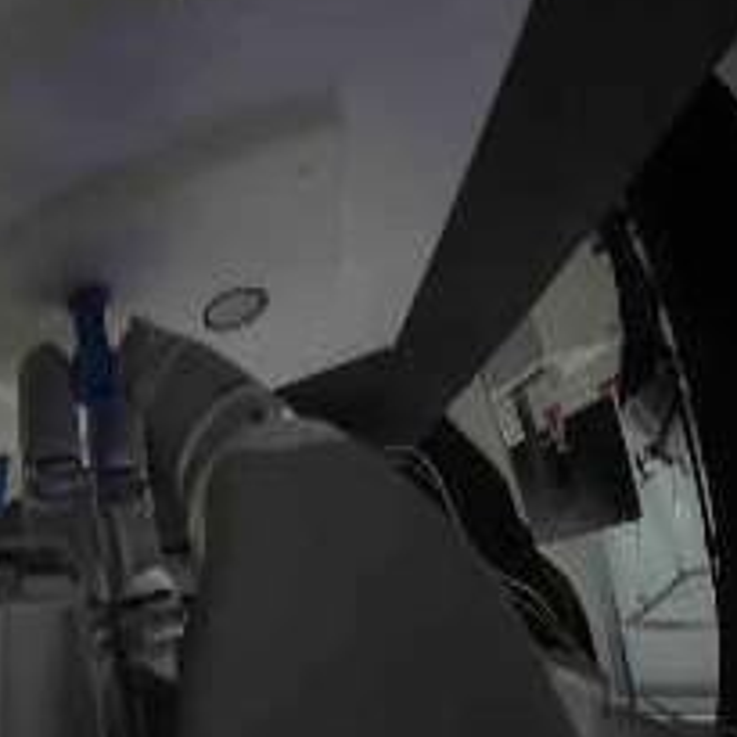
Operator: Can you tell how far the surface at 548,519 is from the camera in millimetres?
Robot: 1641
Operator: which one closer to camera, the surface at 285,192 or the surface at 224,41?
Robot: surface at 224,41
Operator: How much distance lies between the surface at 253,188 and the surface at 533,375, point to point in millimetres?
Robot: 1599
